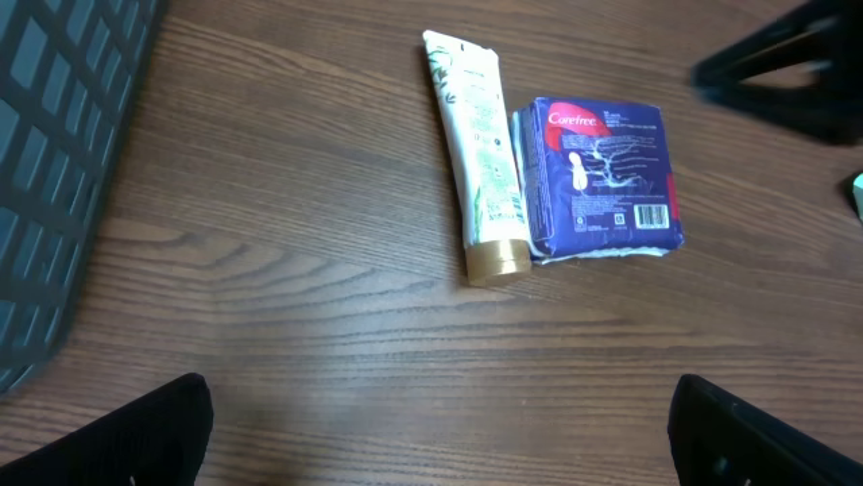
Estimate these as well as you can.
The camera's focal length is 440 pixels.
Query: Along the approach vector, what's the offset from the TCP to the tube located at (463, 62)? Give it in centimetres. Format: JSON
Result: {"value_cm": 31.6}
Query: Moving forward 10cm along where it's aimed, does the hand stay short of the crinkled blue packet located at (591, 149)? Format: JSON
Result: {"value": true}
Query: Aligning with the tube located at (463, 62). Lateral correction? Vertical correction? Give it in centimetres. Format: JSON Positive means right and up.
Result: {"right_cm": 2.4, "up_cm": 4.8}
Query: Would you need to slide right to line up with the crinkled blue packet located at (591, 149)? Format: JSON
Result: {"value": true}
